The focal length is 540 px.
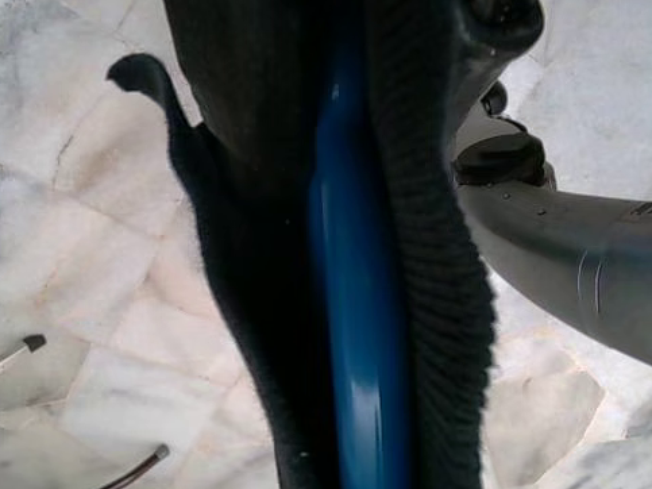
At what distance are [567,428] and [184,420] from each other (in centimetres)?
79.4

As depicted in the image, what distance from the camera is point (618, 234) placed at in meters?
0.29

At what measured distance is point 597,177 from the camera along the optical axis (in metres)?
0.87

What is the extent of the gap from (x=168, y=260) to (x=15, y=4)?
0.43 meters

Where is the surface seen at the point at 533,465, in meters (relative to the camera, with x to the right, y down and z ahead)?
(0.452, 0.480, 1.190)

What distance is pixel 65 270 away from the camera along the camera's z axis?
90.4 centimetres

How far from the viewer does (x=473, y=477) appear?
0.07m

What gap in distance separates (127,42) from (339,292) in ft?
2.56

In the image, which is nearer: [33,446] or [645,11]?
[645,11]

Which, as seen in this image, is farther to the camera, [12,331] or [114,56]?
[12,331]

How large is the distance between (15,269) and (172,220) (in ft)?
0.97

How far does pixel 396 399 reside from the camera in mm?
74

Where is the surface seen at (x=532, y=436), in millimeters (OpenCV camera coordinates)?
(433, 403, 1147)

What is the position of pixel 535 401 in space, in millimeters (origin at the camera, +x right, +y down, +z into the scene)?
(419, 315, 1098)

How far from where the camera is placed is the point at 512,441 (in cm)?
114.9

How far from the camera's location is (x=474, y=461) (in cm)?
7.0

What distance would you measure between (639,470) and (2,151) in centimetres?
141.8

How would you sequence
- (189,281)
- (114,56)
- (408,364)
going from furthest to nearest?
1. (189,281)
2. (114,56)
3. (408,364)

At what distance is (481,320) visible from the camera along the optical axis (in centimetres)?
6.8

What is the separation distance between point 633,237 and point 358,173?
0.25 meters

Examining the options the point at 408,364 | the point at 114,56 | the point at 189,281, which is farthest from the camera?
the point at 189,281

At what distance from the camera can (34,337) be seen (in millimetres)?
961

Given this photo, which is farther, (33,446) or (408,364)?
(33,446)
